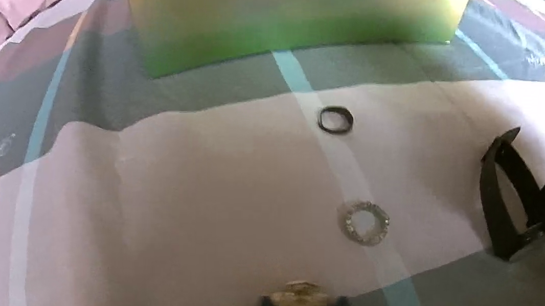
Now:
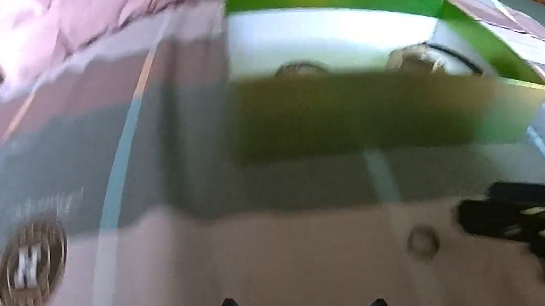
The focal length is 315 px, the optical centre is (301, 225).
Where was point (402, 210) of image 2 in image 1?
[313, 95]
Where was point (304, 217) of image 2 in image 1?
[210, 110]
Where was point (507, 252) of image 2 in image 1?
[441, 131]
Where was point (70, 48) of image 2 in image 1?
[12, 27]
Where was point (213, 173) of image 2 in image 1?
[127, 90]
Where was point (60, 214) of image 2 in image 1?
out of view
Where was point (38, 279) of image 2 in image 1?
out of view
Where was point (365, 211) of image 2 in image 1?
[273, 99]
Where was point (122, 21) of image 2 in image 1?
out of view
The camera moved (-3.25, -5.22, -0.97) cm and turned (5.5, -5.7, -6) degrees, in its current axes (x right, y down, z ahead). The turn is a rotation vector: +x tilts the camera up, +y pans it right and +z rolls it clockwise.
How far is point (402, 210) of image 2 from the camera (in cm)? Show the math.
Match in image 1: (313, 95)
Lens distortion: too large to triangulate
Depth ≈ 20.4 cm
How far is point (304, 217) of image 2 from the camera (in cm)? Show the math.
Match in image 1: (210, 110)
Lens distortion: too large to triangulate
Depth ≈ 19.7 cm
